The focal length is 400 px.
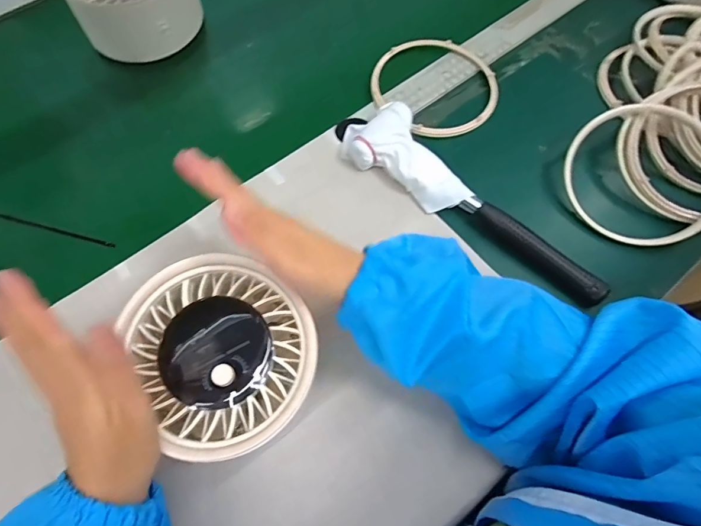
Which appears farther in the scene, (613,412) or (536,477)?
(536,477)

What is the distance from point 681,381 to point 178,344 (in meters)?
0.301

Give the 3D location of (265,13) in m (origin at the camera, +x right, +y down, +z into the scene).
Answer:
(-0.191, -0.544, 0.890)

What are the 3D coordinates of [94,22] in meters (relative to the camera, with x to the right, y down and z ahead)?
(-0.285, -0.266, 0.434)

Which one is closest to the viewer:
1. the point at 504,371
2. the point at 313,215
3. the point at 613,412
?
the point at 613,412

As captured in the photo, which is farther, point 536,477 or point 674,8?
point 674,8

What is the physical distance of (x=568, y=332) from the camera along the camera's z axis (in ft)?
0.898

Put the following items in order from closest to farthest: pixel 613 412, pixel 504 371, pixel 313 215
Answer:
pixel 613 412
pixel 504 371
pixel 313 215

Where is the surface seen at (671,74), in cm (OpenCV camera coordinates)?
(33.3, -19.6, 45.9)

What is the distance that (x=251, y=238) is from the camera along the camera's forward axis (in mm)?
239

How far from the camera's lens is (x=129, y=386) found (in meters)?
0.217

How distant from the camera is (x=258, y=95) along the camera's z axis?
973mm

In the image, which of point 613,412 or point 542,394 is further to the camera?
point 542,394

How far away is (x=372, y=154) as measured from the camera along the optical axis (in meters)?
0.403

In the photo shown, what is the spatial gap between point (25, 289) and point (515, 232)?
1.232 ft

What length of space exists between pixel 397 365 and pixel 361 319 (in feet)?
0.117

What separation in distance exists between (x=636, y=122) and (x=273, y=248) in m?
0.403

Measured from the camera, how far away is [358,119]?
1.439ft

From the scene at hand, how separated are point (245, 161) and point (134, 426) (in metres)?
0.889

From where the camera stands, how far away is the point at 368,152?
15.85 inches

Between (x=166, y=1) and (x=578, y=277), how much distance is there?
1.696 feet

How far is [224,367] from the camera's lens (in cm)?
25.9

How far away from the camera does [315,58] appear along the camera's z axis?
3.171 ft
